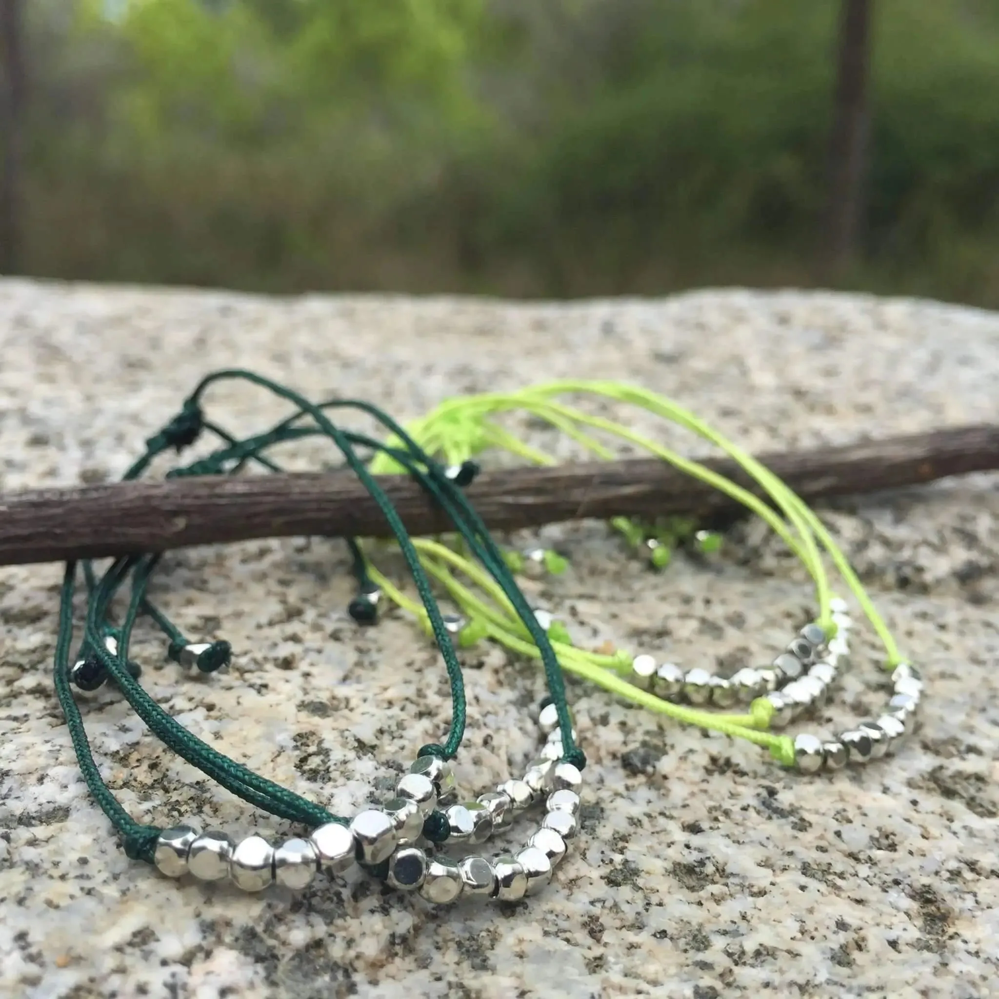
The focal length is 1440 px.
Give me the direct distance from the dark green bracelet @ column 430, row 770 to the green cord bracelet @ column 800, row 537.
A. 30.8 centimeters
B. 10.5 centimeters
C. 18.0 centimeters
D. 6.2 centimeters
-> D
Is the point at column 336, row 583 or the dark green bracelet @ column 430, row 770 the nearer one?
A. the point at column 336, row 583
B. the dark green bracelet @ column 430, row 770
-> B
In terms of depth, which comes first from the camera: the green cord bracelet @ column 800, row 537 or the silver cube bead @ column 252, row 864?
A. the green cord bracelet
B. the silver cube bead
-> B
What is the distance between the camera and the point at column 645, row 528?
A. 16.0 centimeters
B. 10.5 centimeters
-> A
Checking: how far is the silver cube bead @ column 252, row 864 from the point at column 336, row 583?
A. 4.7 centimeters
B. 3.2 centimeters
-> A
